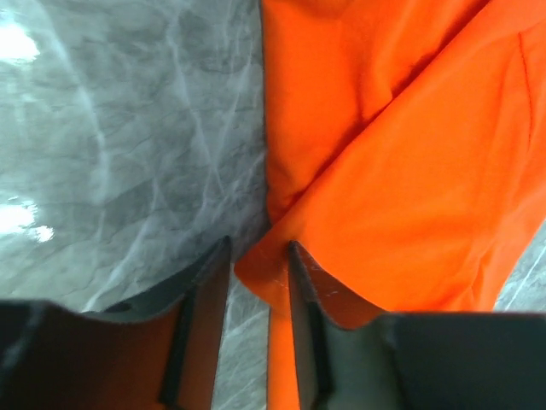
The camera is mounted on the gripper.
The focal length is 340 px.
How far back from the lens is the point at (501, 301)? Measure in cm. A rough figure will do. Looks like 31 cm.
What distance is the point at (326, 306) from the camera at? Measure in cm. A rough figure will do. The camera is 8 cm from the point at (326, 306).
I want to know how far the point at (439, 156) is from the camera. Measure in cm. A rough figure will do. 17 cm.
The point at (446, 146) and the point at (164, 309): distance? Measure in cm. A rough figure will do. My estimate is 16 cm.
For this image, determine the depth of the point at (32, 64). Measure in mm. 98 mm, roughly.
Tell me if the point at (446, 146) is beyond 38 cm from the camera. No.
